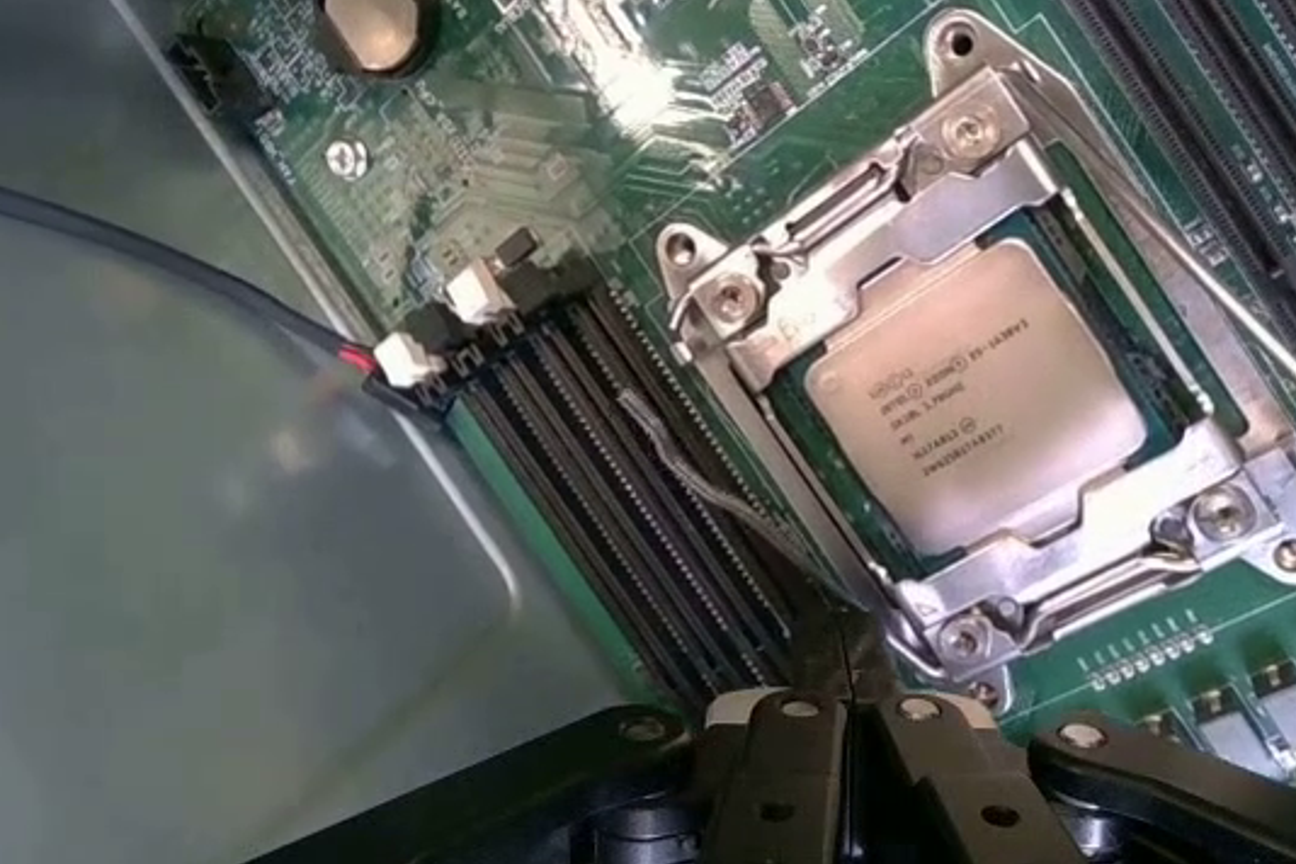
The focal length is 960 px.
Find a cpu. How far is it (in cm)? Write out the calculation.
Location: (974, 394)
Endpoints: (860, 478), (1083, 322)
Span in the image = sqrt((1083 - 860)^2 + (478 - 322)^2) = 272 px
Actual span ≈ 4.3 cm
Distance from the camera = focal length * actual span / span in the image = 960 * 4.3 / 272 = 15.2 cm
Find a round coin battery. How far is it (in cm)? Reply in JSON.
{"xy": [374, 13], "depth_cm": 16.9}
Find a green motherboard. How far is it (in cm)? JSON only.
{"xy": [593, 18], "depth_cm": 16.3}
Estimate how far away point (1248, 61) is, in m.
0.13
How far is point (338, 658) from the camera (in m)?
0.15
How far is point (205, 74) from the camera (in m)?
0.18
